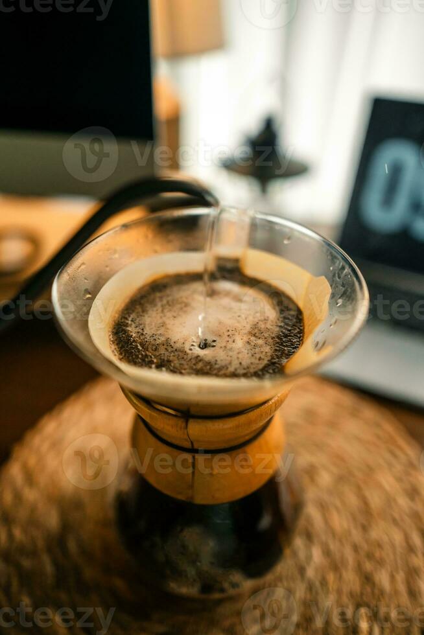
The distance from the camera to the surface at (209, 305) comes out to 31.7 centimeters.
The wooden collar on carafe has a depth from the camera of 28.9 centimeters.
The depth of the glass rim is 26.1 centimeters.
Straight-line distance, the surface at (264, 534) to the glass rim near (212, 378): 9.7 centimeters.
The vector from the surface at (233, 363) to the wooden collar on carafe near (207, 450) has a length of 4.0 centimeters.
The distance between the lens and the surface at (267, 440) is 30.8 centimeters.
